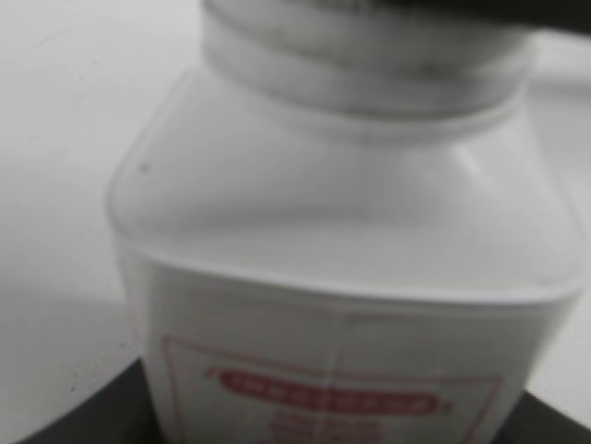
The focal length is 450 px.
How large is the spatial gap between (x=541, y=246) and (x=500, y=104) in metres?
0.117

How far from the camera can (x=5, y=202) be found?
0.595 ft

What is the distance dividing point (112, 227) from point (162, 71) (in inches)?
5.13

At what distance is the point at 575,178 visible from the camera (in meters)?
0.225

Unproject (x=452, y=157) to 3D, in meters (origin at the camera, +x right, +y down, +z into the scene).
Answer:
(0.079, -0.025, 0.230)

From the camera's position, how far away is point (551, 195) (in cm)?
21.2

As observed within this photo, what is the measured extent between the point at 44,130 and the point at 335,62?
173mm

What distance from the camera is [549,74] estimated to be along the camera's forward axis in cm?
31.4

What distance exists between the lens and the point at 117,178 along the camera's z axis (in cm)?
20.2

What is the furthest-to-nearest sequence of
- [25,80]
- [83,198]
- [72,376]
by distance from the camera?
[25,80] > [83,198] > [72,376]

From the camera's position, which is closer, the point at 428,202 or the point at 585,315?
the point at 585,315

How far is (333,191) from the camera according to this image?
8.01 inches

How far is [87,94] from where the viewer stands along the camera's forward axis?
247 mm

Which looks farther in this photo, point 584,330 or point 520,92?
point 520,92

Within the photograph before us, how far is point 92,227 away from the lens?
0.175 metres

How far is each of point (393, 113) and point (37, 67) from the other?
20.7 cm

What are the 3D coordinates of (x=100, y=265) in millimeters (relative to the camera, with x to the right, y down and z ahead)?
(-69, 21, 161)

